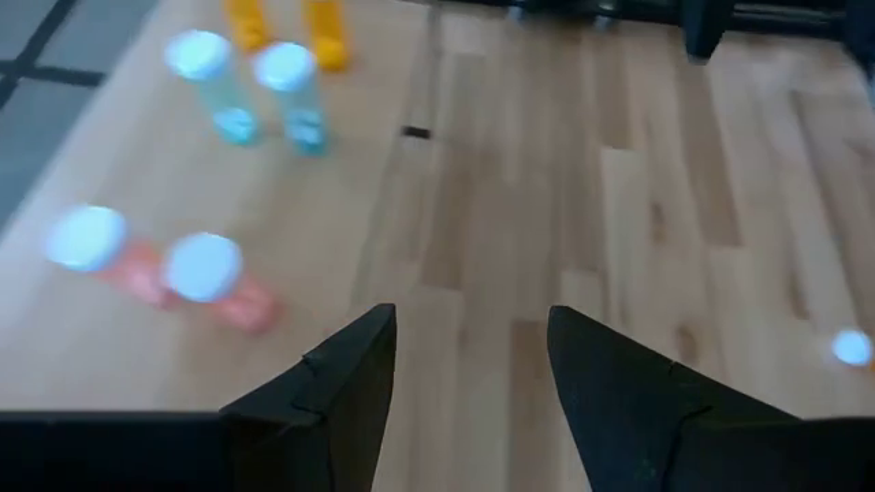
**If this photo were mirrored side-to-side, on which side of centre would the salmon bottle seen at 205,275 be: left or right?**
right

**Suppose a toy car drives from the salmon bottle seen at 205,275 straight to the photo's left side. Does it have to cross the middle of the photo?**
no

